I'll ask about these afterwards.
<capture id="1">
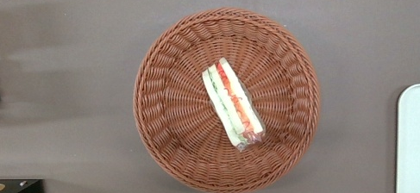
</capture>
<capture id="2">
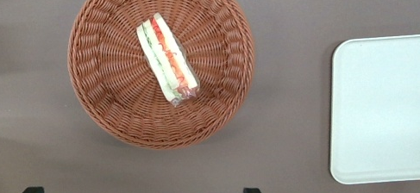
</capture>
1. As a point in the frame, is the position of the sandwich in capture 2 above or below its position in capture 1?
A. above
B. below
A. above
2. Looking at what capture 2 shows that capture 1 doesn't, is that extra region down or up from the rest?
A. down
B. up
A. down
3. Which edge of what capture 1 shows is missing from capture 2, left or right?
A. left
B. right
A. left
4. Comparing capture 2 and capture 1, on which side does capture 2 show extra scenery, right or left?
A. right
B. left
A. right
